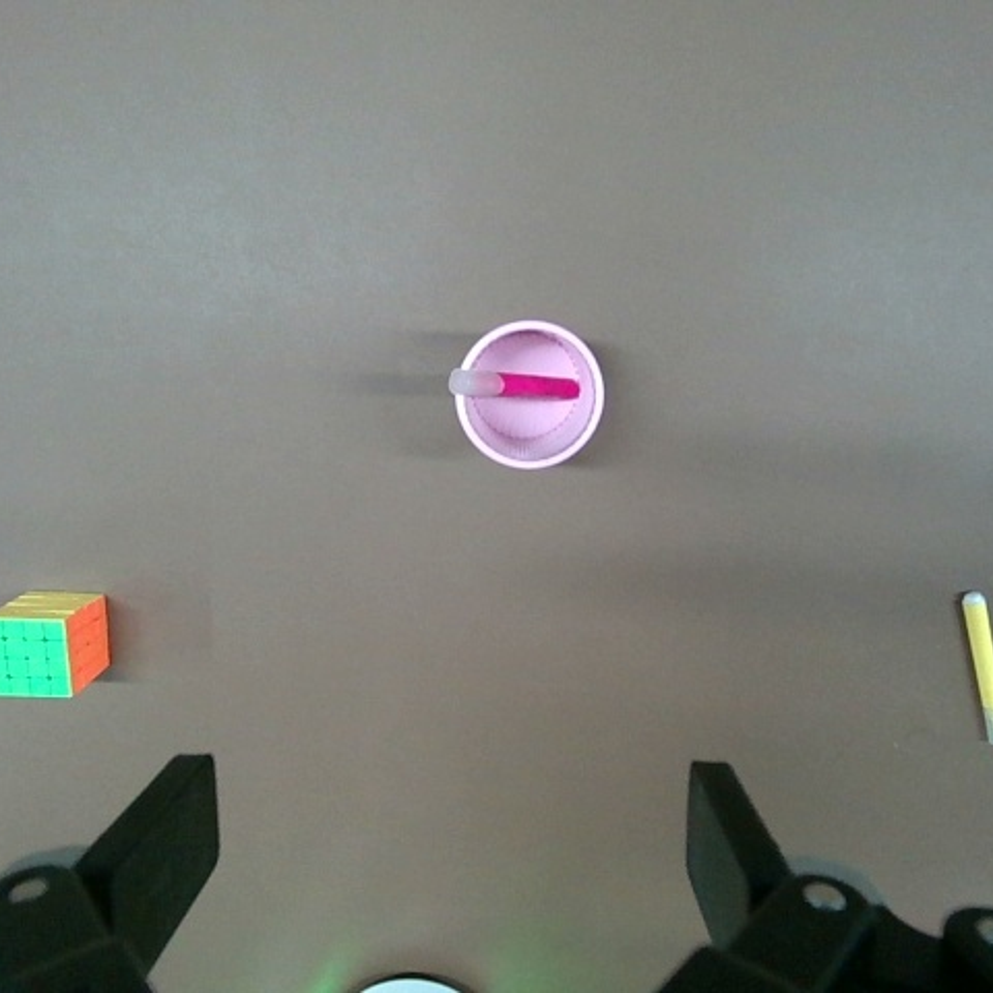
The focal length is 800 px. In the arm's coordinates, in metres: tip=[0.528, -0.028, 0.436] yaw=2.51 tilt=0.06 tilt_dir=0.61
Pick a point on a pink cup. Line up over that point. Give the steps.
Pink cup: pixel (522, 433)
Spot straight below the gripper: (500, 503)
Error right in the image: about 0.017 m
Error up in the image: about 0.052 m
Image right, in the arm's axes = (cos(yaw), sin(yaw)) = (cos(2.51), sin(2.51)) = (-0.807, 0.590)
Image up, in the arm's axes = (-sin(yaw), cos(yaw)) = (-0.590, -0.807)
Move = error right * image right + error up * image up = 0.017 * (-0.807, 0.590) + 0.052 * (-0.590, -0.807) = (-0.044, -0.032) m
New position = tip + move = (0.528, -0.028) + (-0.044, -0.032) = (0.484, -0.060) m
Length of the move = sqrt((-0.044)^2 + (-0.032)^2) = 0.054 m
Lined up already (within 0.02 m)? 0.054 >= 0.02, so no
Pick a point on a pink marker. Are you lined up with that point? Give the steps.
Pink marker: pixel (466, 381)
Spot straight below the gripper: (500, 503)
Error right in the image: about -0.015 m
Error up in the image: about 0.090 m
Image right, in the arm's axes = (cos(yaw), sin(yaw)) = (cos(2.51), sin(2.51)) = (-0.807, 0.590)
Image up, in the arm's axes = (-sin(yaw), cos(yaw)) = (-0.590, -0.807)
Move = error right * image right + error up * image up = -0.015 * (-0.807, 0.590) + 0.090 * (-0.590, -0.807) = (-0.041, -0.081) m
New position = tip + move = (0.528, -0.028) + (-0.041, -0.081) = (0.487, -0.109) m
Length of the move = sqrt((-0.041)^2 + (-0.081)^2) = 0.091 m
Lined up (within 0.02 m)? 0.091 >= 0.02, so no
